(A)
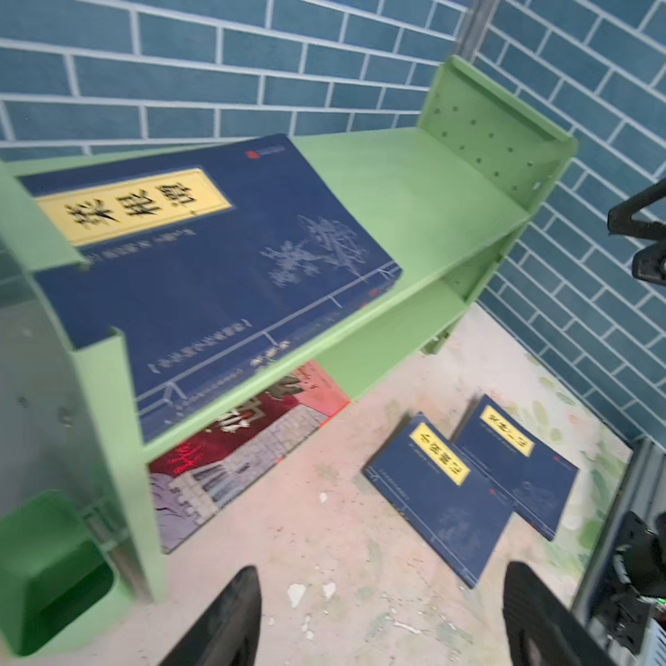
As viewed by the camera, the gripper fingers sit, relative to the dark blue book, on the left.
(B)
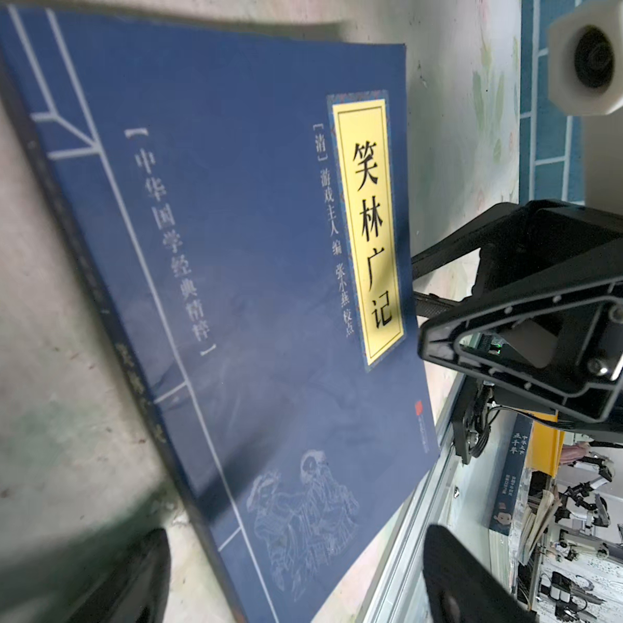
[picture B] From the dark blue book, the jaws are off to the right as seen in the photo.
